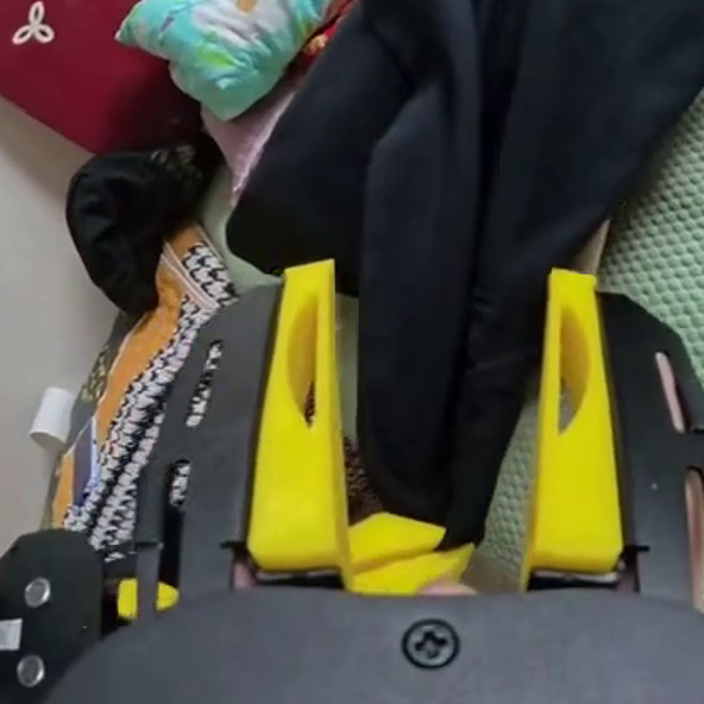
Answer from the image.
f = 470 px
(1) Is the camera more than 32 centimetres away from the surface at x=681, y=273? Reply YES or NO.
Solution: NO
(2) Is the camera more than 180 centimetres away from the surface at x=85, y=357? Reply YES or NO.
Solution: NO
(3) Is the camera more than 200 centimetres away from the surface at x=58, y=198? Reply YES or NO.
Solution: NO
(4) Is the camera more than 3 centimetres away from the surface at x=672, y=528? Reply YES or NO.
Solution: YES
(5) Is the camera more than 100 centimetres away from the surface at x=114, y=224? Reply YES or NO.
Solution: NO
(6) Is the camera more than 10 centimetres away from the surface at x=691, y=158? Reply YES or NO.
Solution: YES
